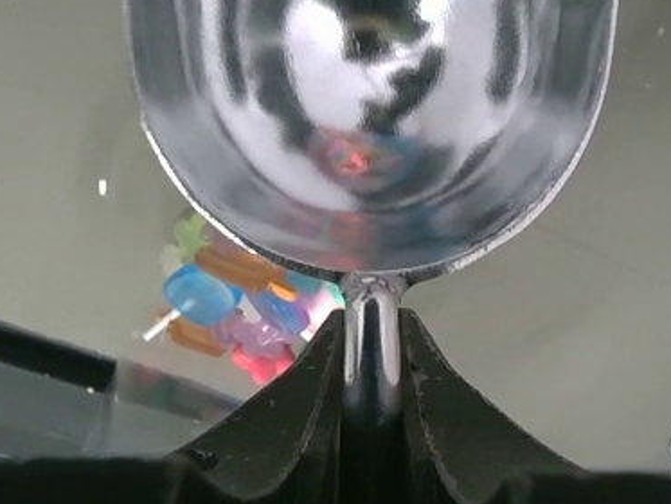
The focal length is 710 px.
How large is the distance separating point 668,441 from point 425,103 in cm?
27.9

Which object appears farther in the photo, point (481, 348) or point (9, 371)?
point (9, 371)

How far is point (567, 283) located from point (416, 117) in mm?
151

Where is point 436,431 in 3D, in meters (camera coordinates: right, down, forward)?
(0.012, 0.021, 0.082)

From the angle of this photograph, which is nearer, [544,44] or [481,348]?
[544,44]

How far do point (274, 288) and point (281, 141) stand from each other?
0.352 feet

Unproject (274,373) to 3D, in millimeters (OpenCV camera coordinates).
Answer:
(-22, 45, 268)

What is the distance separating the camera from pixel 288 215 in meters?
0.104

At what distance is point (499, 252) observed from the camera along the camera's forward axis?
0.225 meters

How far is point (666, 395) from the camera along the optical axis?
28.2 centimetres

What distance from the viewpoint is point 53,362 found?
347mm

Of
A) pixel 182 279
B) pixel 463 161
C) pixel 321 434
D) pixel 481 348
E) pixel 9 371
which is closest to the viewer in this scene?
pixel 321 434

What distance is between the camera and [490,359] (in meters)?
0.279

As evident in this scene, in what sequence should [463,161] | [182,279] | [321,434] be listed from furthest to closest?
1. [182,279]
2. [463,161]
3. [321,434]

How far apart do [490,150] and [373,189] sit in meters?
0.018

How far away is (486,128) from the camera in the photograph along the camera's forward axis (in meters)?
0.102

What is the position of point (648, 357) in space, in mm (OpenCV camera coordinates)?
(120, 40, 262)

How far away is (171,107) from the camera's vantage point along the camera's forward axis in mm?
101

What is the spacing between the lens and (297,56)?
9.9 cm

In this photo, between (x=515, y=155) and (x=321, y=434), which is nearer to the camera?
(x=321, y=434)

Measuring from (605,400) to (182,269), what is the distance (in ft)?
0.609

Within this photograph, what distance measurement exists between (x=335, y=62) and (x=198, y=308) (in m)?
0.143

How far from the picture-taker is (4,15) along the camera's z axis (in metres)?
0.181
